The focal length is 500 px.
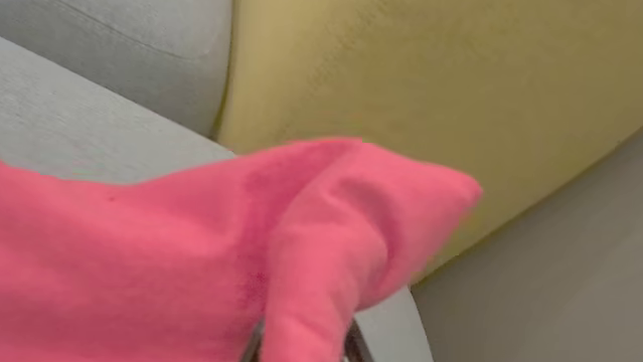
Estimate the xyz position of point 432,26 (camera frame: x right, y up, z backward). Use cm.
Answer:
(8.0, 10.9, -39.4)

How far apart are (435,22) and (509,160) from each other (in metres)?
0.15

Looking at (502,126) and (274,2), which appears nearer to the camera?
(502,126)

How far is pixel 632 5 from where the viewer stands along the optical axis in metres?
0.40

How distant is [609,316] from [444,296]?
0.18 metres

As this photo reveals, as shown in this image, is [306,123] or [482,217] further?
[482,217]

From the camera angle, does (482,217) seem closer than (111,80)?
No

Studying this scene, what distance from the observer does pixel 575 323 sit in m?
0.46

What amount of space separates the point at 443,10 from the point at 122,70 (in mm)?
263

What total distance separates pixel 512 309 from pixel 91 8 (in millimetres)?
480

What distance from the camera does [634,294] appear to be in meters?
0.43

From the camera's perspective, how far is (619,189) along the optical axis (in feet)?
1.59

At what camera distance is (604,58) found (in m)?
0.42

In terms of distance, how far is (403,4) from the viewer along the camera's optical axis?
39.2 centimetres

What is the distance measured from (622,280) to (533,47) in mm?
220

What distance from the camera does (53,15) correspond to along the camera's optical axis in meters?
0.41

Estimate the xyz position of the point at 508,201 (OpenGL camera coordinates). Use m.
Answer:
(0.188, -0.022, -0.514)

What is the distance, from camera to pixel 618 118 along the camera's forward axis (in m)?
0.46

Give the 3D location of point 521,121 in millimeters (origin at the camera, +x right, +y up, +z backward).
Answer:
(168, 48, -445)

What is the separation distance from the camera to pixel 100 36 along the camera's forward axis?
0.43 metres

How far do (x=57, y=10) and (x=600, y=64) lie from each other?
1.400 feet
